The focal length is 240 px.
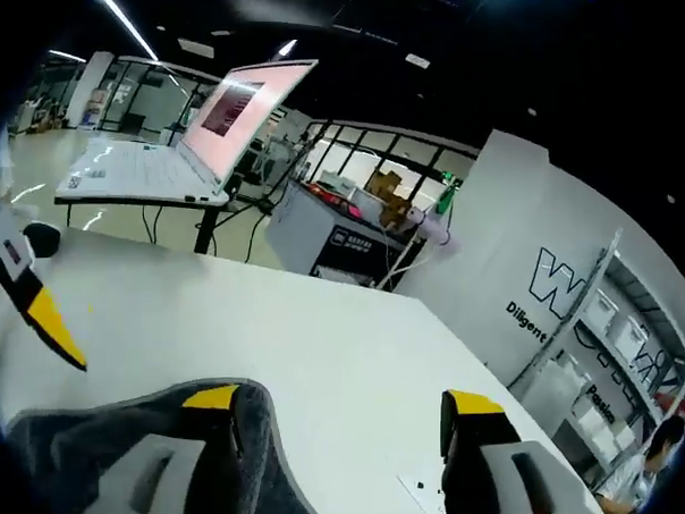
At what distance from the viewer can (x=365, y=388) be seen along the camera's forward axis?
31.0 cm

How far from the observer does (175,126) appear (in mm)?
2171

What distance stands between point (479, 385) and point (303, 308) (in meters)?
0.505

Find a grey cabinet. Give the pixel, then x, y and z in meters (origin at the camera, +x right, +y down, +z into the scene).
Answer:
[319, 229], at (-0.198, -0.233, 2.027)

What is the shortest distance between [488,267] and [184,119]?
3964 millimetres

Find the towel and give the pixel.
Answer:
(104, 439)

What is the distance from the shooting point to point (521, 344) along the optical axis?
161.7 centimetres

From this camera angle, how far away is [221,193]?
312mm

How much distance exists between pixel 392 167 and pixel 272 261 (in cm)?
266.5

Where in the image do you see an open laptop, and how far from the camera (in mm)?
(195, 134), 389 mm

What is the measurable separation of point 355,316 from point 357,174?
419.1cm

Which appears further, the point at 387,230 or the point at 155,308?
the point at 387,230

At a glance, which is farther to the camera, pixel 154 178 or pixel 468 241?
pixel 468 241

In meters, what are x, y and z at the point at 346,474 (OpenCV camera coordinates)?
(0.004, 0.221, 0.168)

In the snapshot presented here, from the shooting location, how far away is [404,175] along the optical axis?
3.587m

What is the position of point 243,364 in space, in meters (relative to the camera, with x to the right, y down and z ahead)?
(-0.118, 0.125, 0.243)

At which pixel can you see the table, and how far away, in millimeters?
(276, 338), 315 millimeters

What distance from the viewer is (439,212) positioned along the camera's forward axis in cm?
216.0

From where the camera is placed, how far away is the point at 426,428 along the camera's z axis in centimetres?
27.9

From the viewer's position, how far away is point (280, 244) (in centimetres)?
239.6

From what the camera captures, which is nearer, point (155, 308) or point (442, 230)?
point (155, 308)
